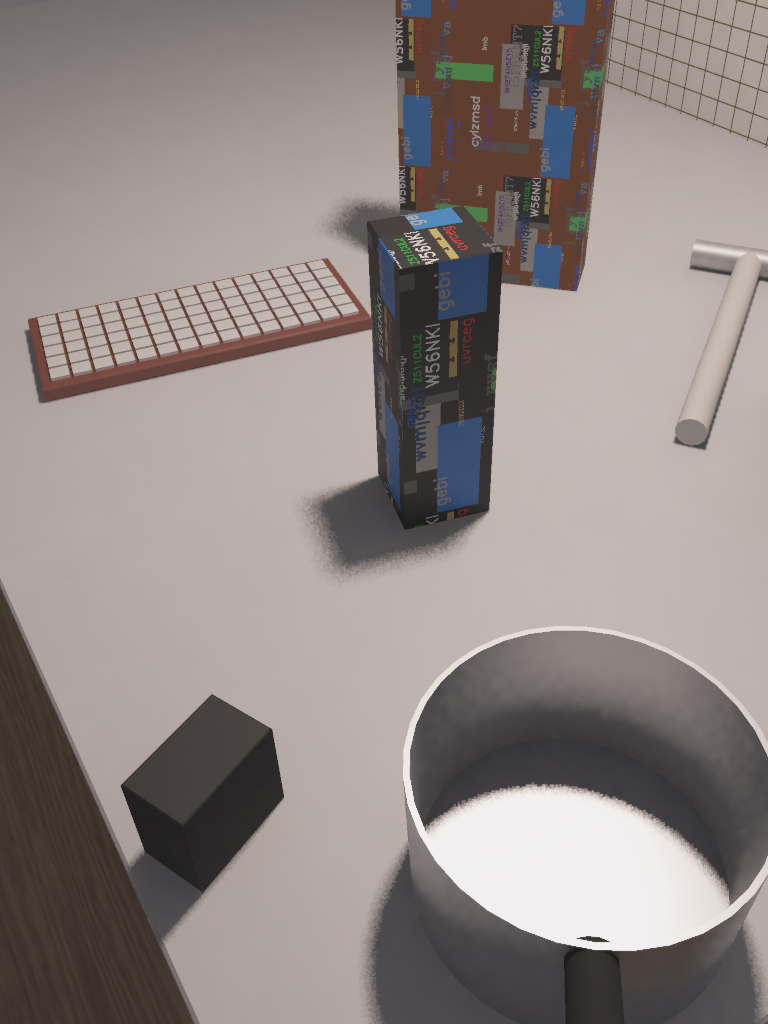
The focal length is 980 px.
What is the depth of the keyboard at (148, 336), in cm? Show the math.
Real size: about 29.8 cm
Edge pixels: (36, 360), (354, 294)
Apparent size = sqrt((354 - 36)^2 + (360 - 294)^2) = 325 px
Distance = focal length * real size / apparent size = 980 * 29.8 / 325 = 89.9 cm
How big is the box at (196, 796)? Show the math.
Real size: about 9.3 cm
Edge pixels: (149, 853), (260, 722)
Apparent size = sqrt((260 - 149)^2 + (853 - 722)^2) = 172 px
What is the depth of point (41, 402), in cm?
84.8
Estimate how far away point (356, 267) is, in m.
1.01
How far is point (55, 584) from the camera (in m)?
0.68
